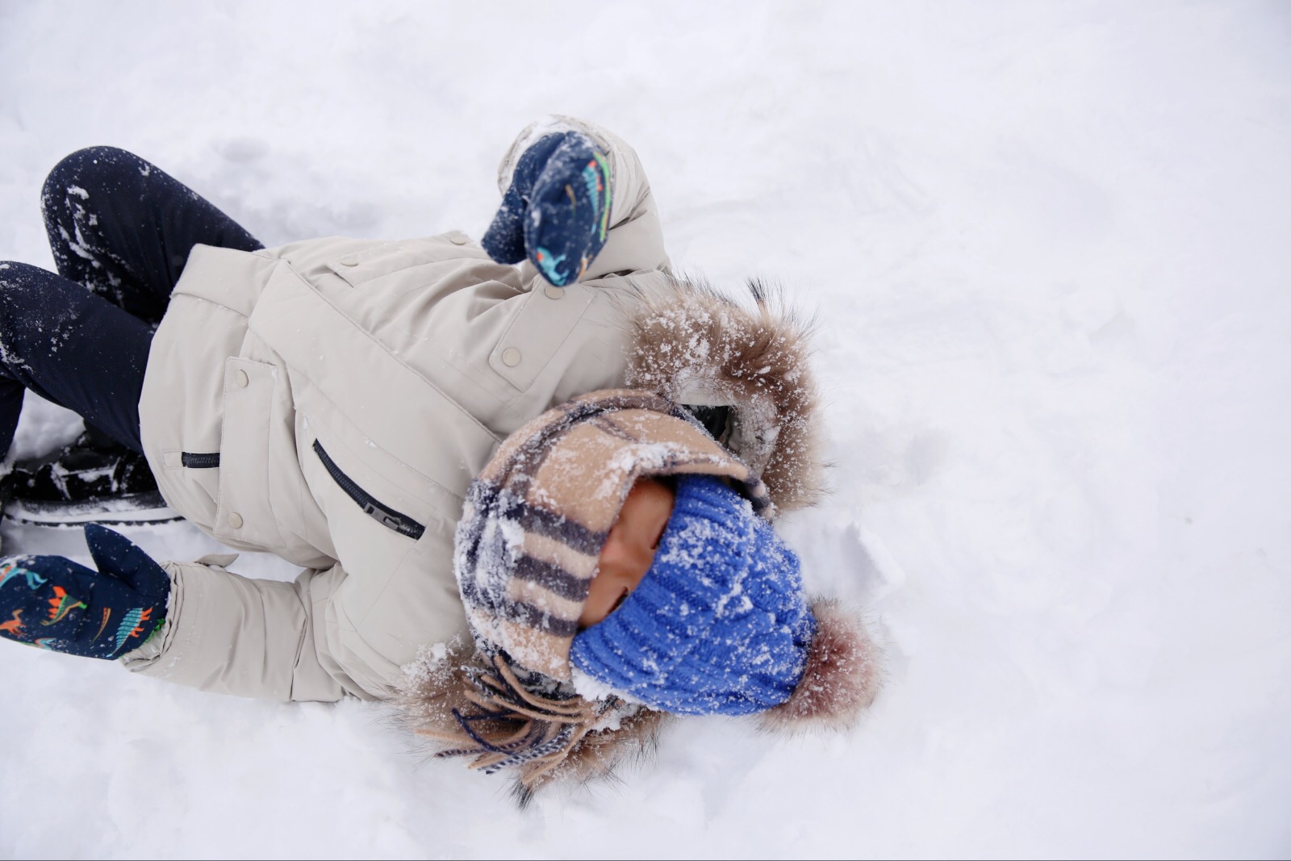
[request] What's the grasp width for the blue mitten with dinosaur print near 554,208? In millimeters, please. No need to be exact. Answer in JSON.
[reply] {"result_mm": 111}
[request] distance from the beige and navy scarf near 567,514 to the knit hat pom-pom near 832,675? In millimeters, please. No need to be exact. Answer in JSON.
[reply] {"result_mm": 270}
[request] How far away does the knit hat pom-pom sit from the point where this was shot? In millimeters, please. No need to be exact. Answer in JSON.
[reply] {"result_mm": 659}
[request] Looking at the picture, what's the actual width of the beige winter coat near 408,424? In millimeters, please. No need to be exact. Answer in JSON.
[reply] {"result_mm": 394}
[request] which is deeper the beige and navy scarf near 567,514 or the beige winter coat near 408,424
Answer in JSON.
[reply] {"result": "beige winter coat"}
[request] Which one's nearer, the fur trim on hood near 774,451 or the blue mitten with dinosaur print near 554,208? Answer in JSON.
[reply] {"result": "blue mitten with dinosaur print"}
[request] Along whichever side is longest, how long is the beige winter coat near 408,424? In millimeters, please. No need to be exact. Answer in JSON.
[reply] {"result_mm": 693}
